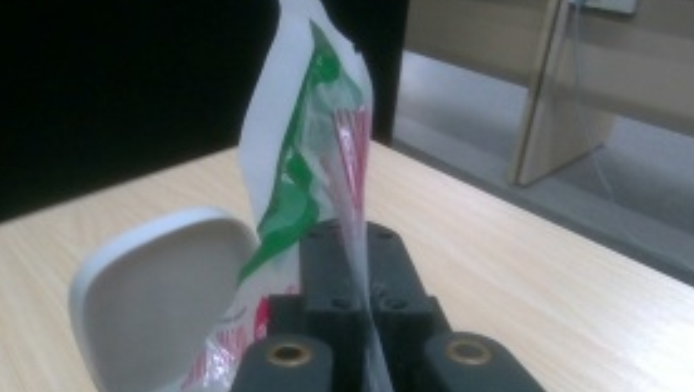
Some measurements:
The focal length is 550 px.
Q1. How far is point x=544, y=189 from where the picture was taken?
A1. Roughly 1.8m from the viewpoint.

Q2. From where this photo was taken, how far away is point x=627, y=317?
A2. Close to 0.4m.

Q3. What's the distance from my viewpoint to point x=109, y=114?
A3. Roughly 0.7m.

